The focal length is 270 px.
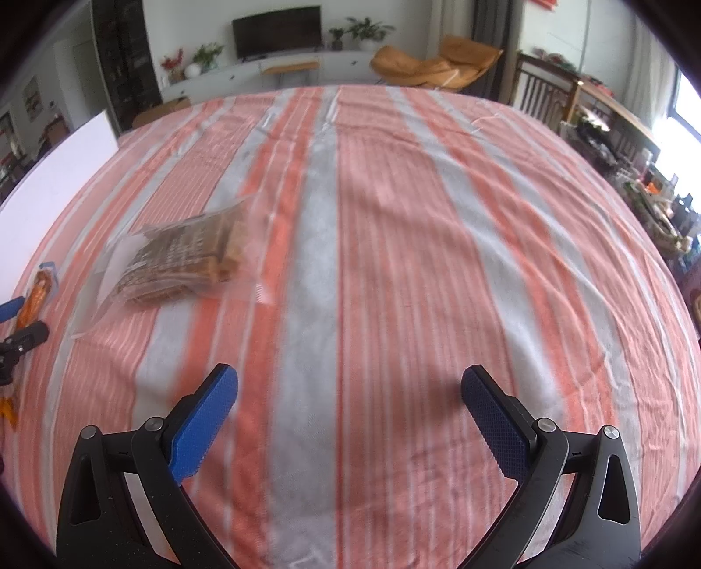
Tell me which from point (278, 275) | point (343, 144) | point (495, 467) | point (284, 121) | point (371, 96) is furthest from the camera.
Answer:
point (371, 96)

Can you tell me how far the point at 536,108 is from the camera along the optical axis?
4.021 feet

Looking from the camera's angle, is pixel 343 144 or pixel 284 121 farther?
pixel 284 121

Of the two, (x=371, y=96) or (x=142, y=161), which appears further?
(x=371, y=96)

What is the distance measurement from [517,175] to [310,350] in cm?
25.3

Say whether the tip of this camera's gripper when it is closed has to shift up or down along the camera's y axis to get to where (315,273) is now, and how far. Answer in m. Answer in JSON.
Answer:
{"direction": "up", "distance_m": 0.045}

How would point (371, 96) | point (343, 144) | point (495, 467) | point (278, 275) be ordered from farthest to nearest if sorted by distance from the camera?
1. point (371, 96)
2. point (343, 144)
3. point (278, 275)
4. point (495, 467)

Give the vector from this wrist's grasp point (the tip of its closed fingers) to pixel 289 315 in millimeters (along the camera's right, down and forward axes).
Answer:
(-29, -24, 1)

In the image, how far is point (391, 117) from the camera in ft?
0.932

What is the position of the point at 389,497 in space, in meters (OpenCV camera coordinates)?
(0.016, 0.082, 0.083)

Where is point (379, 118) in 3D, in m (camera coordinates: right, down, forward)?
(0.039, -0.210, 0.281)

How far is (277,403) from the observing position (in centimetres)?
10.6

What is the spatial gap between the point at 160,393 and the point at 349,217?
15.2 centimetres

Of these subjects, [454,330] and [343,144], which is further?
[343,144]

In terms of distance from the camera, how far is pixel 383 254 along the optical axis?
152 mm

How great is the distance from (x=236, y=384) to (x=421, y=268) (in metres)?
0.111

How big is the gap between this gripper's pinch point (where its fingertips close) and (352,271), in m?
0.049

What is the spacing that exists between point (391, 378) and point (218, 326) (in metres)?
0.089

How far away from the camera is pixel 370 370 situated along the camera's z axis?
0.114m

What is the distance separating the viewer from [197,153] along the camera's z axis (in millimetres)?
249

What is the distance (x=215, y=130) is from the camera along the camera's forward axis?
29.0cm

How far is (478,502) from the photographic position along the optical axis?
0.078 m

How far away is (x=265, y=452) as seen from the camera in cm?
9.3

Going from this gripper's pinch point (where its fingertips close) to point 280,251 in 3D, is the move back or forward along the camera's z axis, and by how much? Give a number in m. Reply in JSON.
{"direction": "forward", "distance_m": 0.025}

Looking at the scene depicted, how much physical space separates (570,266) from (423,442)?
0.530 feet

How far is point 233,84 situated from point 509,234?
288.8 cm

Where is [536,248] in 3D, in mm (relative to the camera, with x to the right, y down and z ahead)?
(133, -29, 156)
